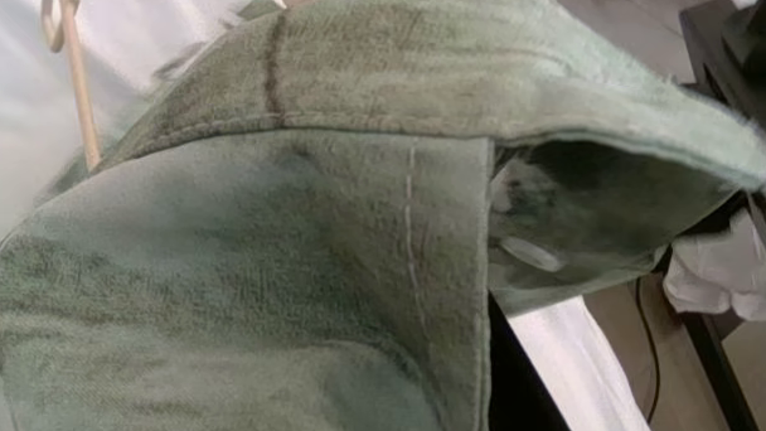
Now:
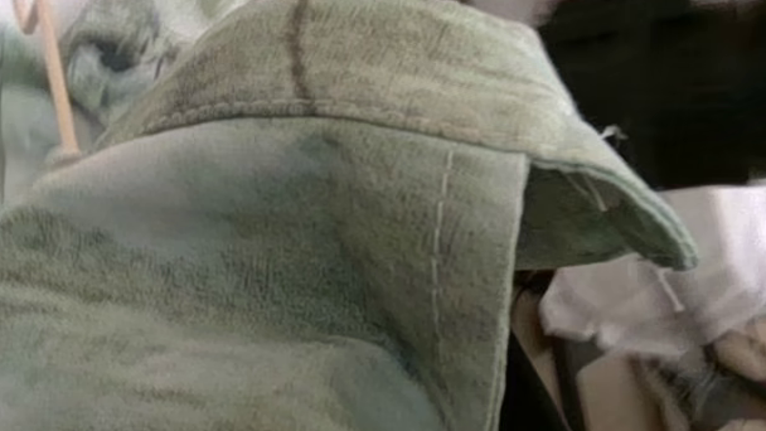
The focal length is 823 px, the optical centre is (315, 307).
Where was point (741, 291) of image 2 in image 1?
out of view
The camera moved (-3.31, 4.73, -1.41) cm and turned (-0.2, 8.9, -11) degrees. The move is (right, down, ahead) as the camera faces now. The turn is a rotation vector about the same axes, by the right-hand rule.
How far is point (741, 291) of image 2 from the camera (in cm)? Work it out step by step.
Same point in image 1: out of view, so can't triangulate
Estimated depth ≈ 97.8 cm
